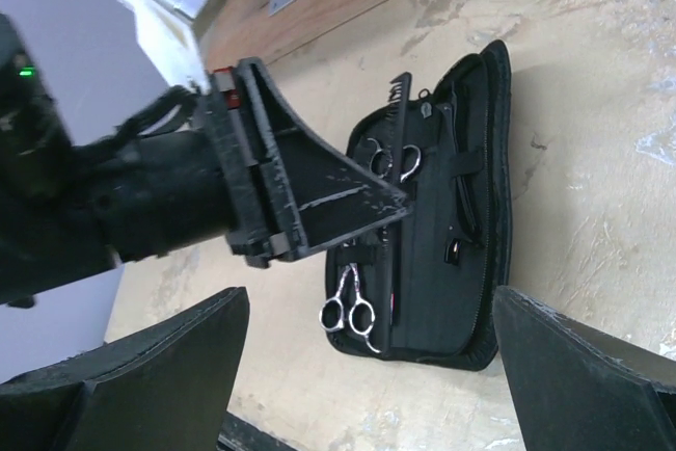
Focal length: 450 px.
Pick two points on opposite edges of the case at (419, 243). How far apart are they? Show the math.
Real span: about 20.9 cm
Endpoints: (405, 360), (441, 78)
Span in pixels = sqrt((441 - 405)^2 + (360 - 78)^2) = 284 px
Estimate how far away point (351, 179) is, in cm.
24.5
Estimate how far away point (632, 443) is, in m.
0.069
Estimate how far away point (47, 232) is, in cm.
17.7
